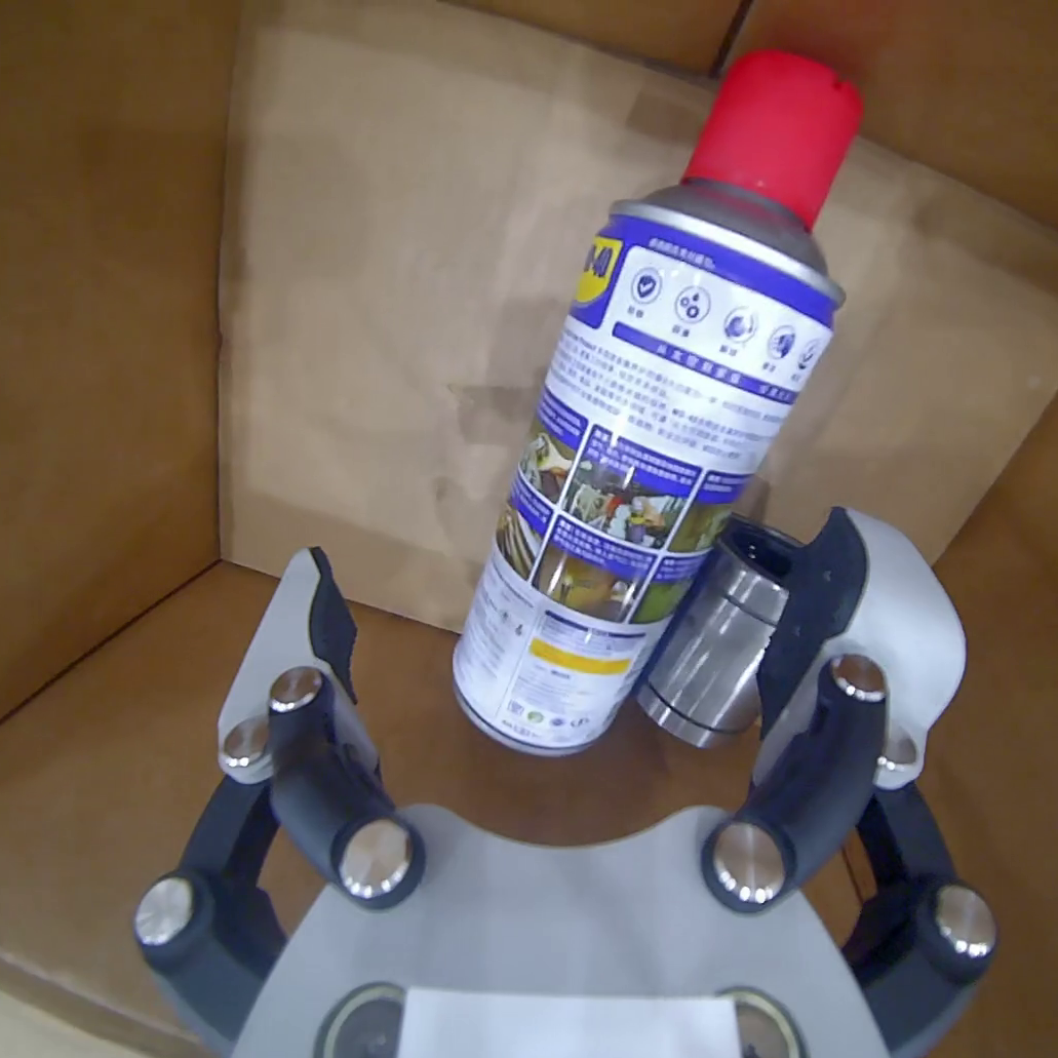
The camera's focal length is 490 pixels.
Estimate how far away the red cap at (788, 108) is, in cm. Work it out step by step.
True span ≈ 2.9 cm
Endpoints: (754, 190), (809, 59)
Span in pixels = √((809 - 754)² + (190 - 59)²) = 142 px
Distance = focal length × true span / span in pixels = 490 × 2.9 / 142 = 10.0 cm
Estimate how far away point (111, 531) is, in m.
0.153
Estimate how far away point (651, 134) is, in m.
0.136
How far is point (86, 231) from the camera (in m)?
0.111
